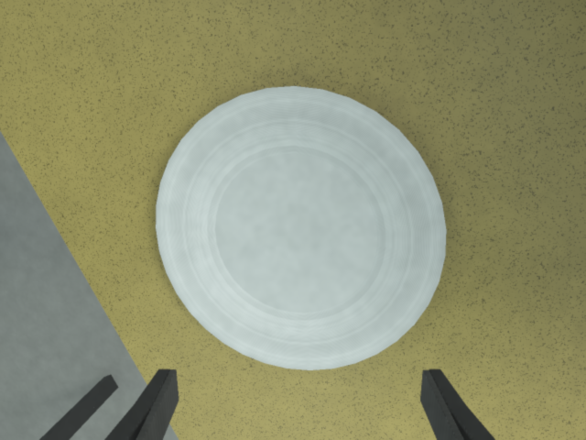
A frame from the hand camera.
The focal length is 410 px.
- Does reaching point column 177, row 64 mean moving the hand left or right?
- From what I can see, left.
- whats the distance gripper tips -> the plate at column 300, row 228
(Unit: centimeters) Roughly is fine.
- Around 23 centimeters to the plate at column 300, row 228.
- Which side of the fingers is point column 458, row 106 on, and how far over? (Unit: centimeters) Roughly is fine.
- About 13 centimeters right.
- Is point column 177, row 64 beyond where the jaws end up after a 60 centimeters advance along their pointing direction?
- no
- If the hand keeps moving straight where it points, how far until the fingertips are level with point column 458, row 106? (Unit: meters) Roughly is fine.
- Around 0.21 meters forward.
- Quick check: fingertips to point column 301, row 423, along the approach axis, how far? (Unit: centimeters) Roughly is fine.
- Point column 301, row 423: 24 centimeters.
